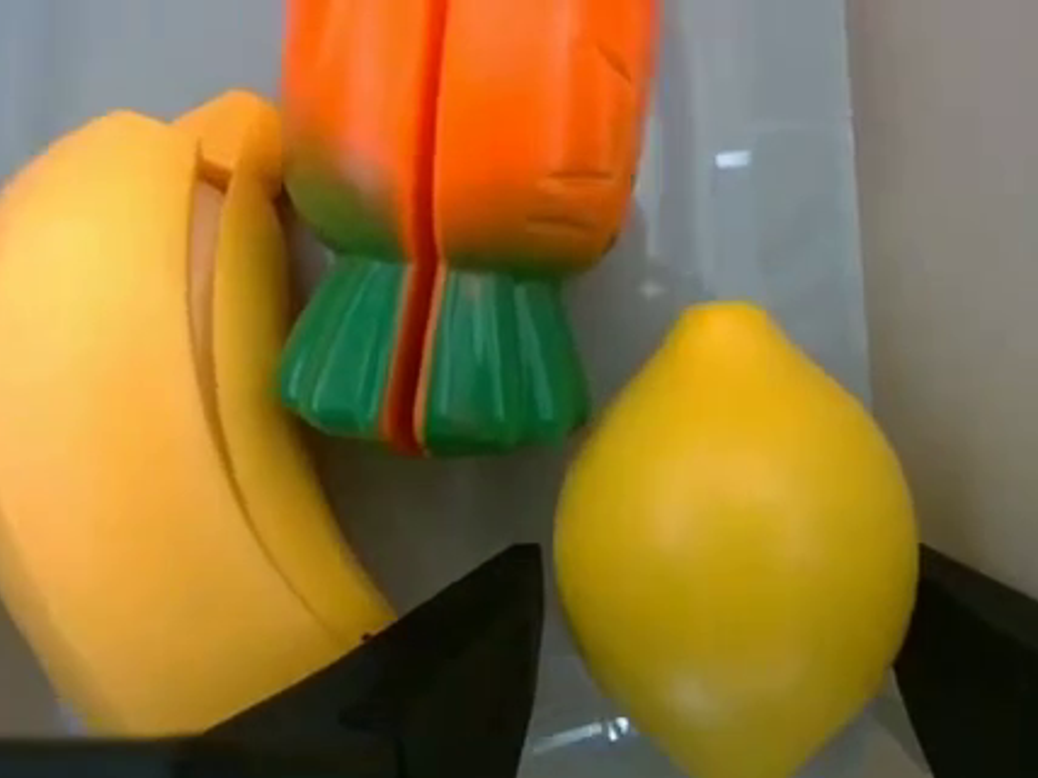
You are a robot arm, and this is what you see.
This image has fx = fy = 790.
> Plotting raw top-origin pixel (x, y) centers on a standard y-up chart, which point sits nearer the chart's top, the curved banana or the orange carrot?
the curved banana
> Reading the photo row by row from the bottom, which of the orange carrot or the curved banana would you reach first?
the curved banana
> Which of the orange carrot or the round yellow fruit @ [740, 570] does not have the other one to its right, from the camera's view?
the round yellow fruit
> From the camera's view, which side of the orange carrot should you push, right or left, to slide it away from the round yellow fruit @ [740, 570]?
right
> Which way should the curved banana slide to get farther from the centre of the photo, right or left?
left
